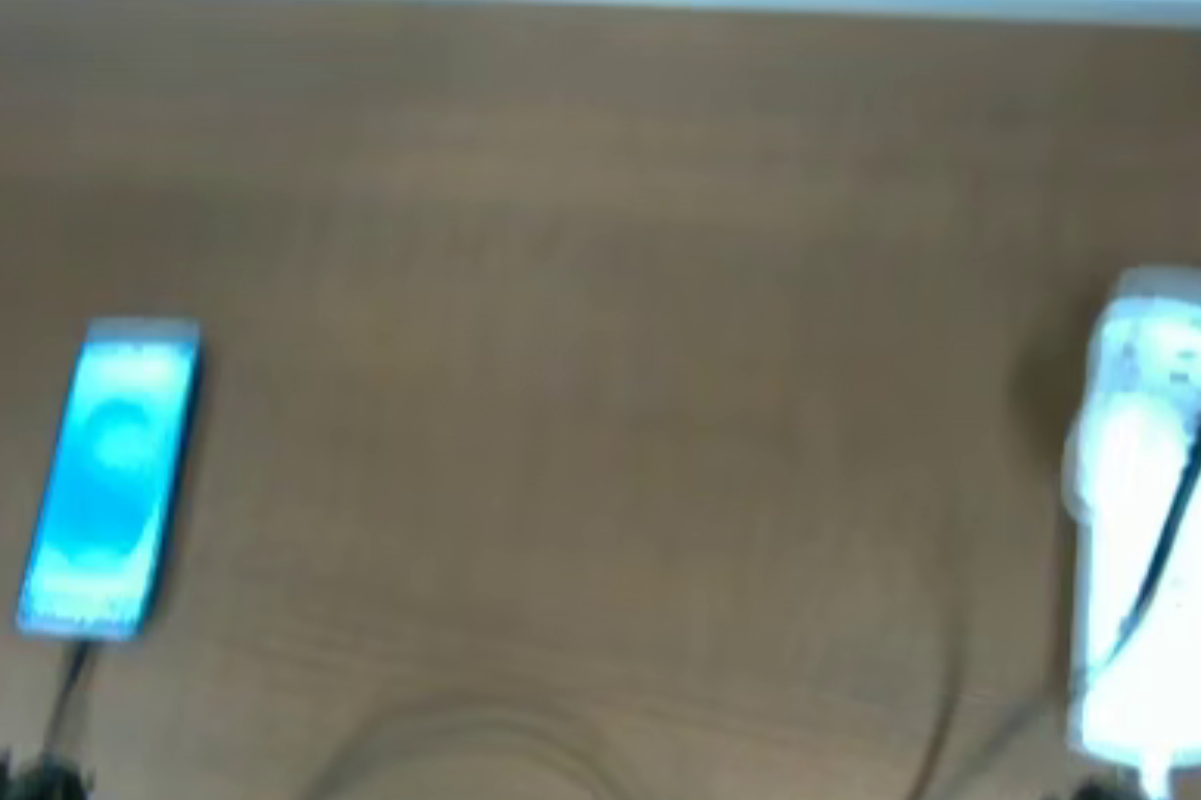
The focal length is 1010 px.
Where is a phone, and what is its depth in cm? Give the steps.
Position in the image: (126, 428)
Edge pixels: (76, 637), (151, 322)
Apparent span = √((151 − 76)² + (637 − 322)²) = 324 px
Actual span ≈ 18.1 cm
Distance = focal length × actual span / apparent span = 1010 × 18.1 / 324 = 56.4 cm
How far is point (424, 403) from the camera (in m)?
0.55
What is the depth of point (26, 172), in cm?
63.0
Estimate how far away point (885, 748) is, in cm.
46.8
